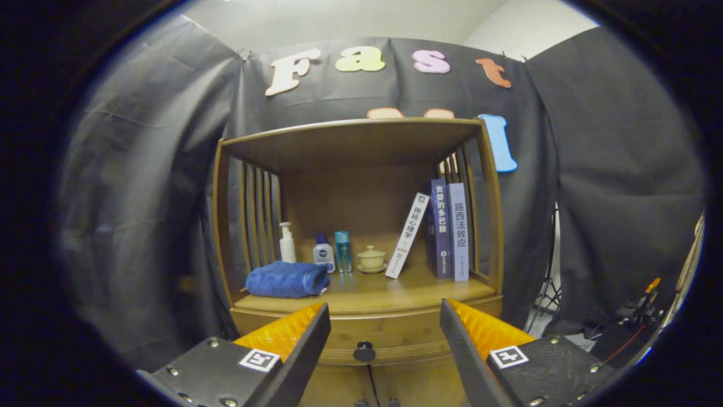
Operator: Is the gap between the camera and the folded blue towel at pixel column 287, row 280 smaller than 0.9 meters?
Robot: yes
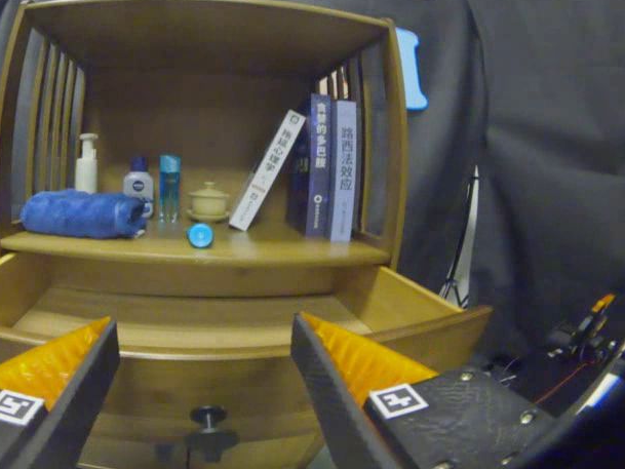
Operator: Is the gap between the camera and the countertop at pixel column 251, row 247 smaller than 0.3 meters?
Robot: no
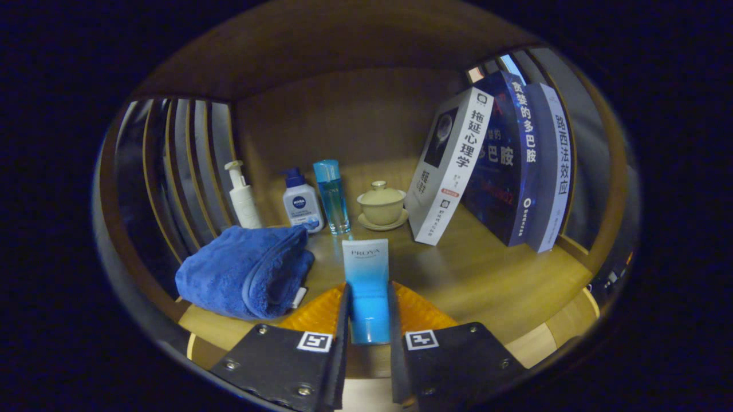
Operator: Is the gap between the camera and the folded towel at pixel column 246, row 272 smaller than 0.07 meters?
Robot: no
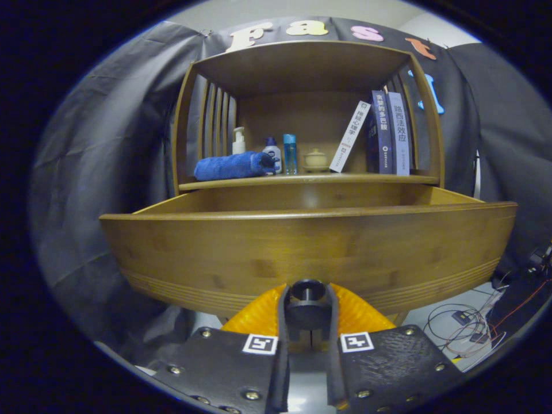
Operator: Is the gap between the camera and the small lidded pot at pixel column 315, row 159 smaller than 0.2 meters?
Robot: no
